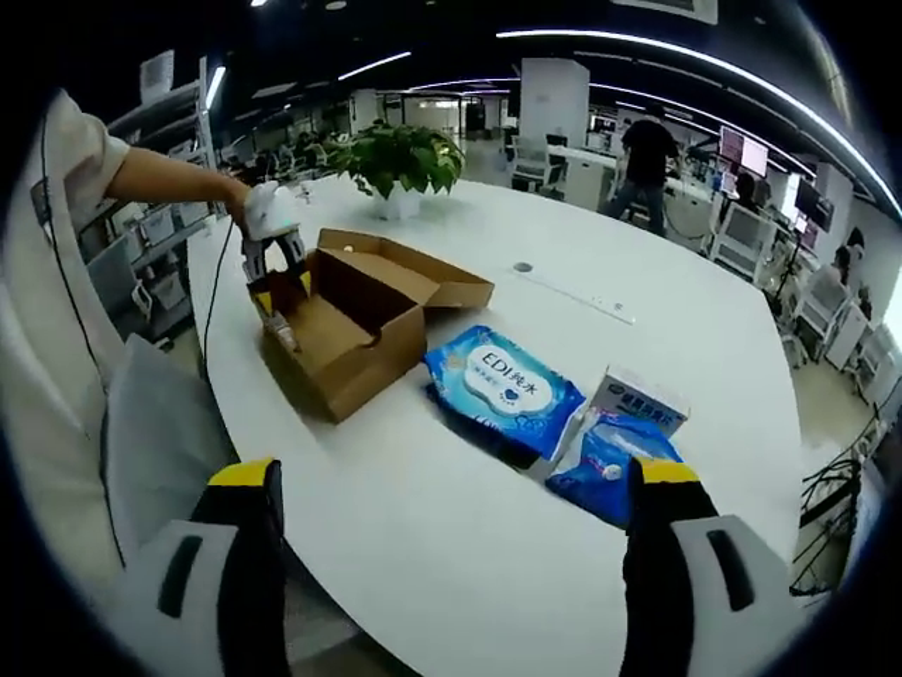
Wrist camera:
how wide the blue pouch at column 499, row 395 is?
It's about 12.3 cm across.

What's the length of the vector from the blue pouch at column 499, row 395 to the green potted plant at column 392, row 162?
They're about 67.1 cm apart.

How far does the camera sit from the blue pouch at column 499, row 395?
Roughly 31.2 cm from the viewpoint.

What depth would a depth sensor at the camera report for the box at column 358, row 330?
The camera is 45.2 cm from the box at column 358, row 330.

